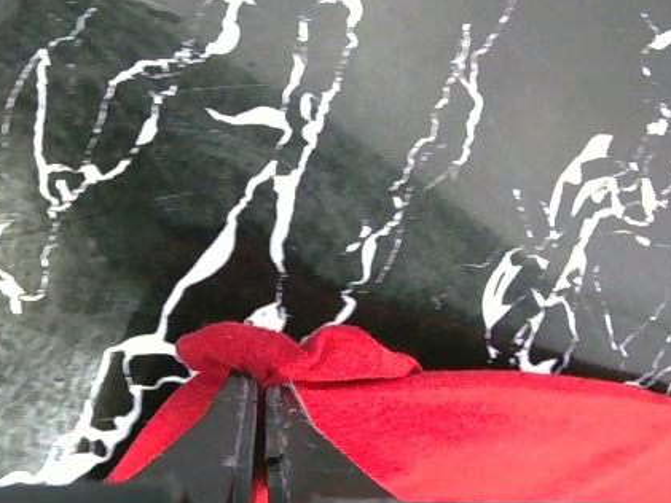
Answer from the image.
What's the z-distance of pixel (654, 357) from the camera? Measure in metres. 0.266 m
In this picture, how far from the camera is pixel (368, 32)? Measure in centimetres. 18.8 cm
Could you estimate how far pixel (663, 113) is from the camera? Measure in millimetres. 239 mm
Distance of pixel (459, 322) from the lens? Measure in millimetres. 223 mm
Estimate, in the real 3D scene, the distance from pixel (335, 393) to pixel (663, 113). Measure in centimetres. 15.8 cm
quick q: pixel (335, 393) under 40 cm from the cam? Yes
